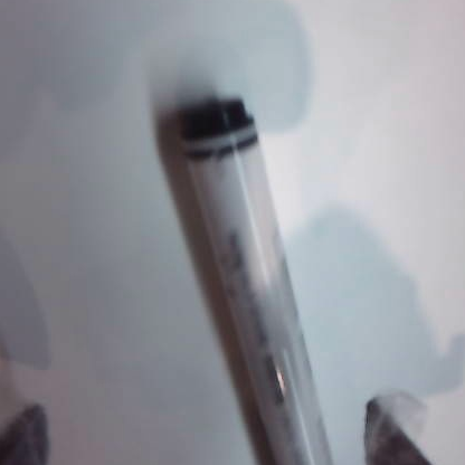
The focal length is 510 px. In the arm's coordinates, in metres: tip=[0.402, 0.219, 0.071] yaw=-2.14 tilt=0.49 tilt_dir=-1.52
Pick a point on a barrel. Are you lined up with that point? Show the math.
Barrel: pixel (248, 288)
Spot straight below the gripper: (171, 332)
Offset right in the image ~ 0.016 m
Offset up in the image ~ 0.012 m
Image right, in the arm's axes = (cos(yaw), sin(yaw)) = (cos(-2.14), sin(-2.14)) = (-0.539, -0.842)
Image up, in the arm's axes = (-sin(yaw), cos(yaw)) = (0.842, -0.539)
Move = offset right * image right + offset up * image up = 0.016 * (-0.539, -0.842) + 0.012 * (0.842, -0.539) = (0.001, -0.020) m
Target = tip + move = (0.402, 0.219) + (0.001, -0.020) = (0.403, 0.199) m
Length of the move = sqrt(0.001**2 + (-0.020)**2) = 0.02002 m
Lined up (within 0.02 m)? 0.02002 >= 0.02, so no
